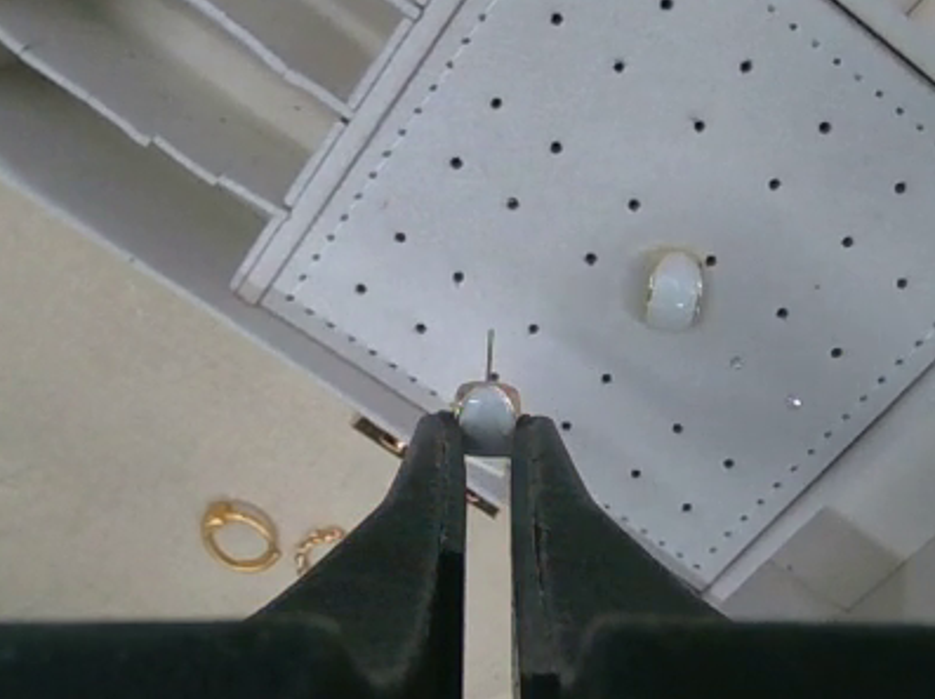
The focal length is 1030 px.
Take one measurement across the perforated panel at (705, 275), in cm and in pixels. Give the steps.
Real size ~ 10.0 cm
Endpoints: (426, 56), (882, 413)
Apparent size = sqrt((882 - 426)**2 + (413 - 56)**2) = 579 px
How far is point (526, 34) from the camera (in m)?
0.160
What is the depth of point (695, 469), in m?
0.189
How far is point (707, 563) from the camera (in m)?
0.197
